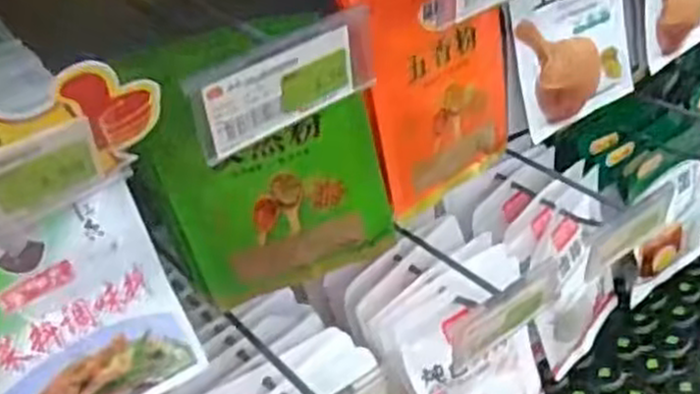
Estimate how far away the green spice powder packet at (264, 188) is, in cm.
46.8
